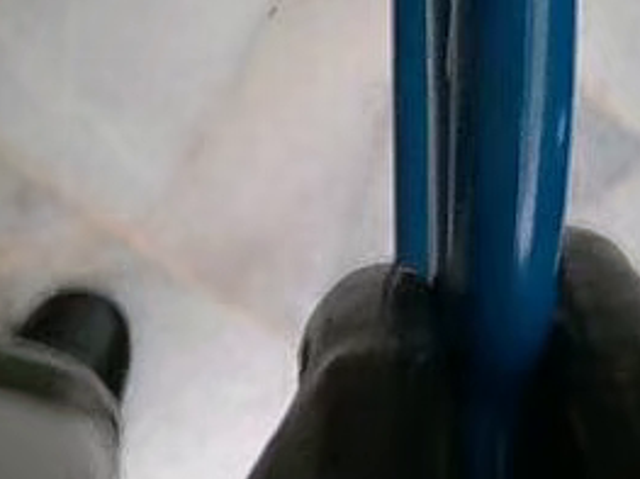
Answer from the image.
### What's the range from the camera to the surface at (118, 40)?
62.0 centimeters or so.

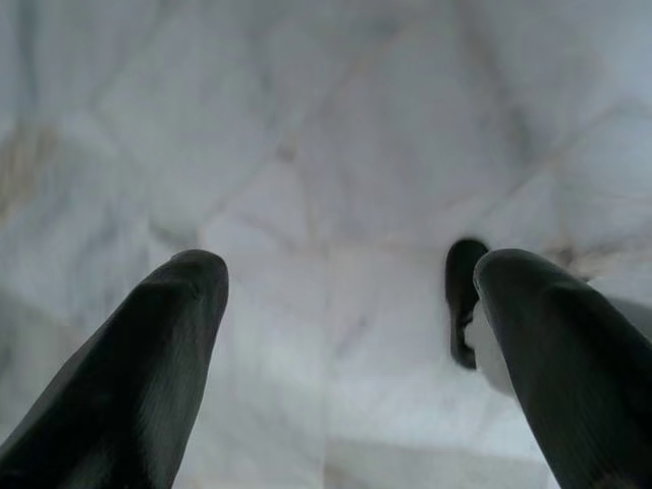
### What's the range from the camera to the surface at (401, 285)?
63.8 centimeters or so.

